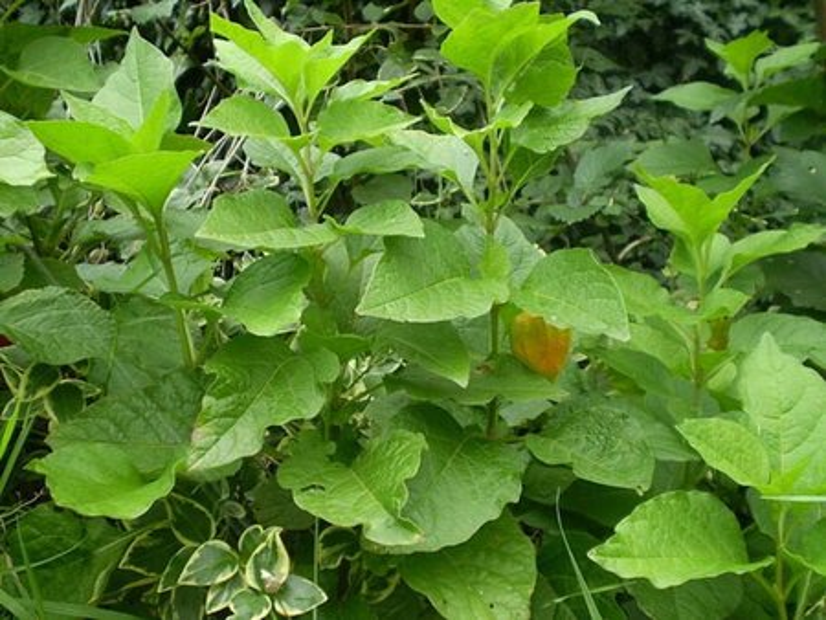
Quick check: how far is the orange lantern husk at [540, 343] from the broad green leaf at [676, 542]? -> 16.7 cm
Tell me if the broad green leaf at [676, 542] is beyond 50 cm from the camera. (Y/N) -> Y
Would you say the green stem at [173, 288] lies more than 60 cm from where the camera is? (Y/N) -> Y
